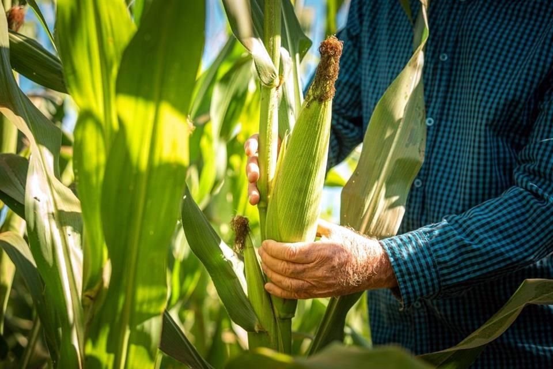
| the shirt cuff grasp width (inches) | 2.2 |
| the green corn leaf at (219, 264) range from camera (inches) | 38.4 |
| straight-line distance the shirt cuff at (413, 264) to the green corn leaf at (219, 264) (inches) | 10.4 |
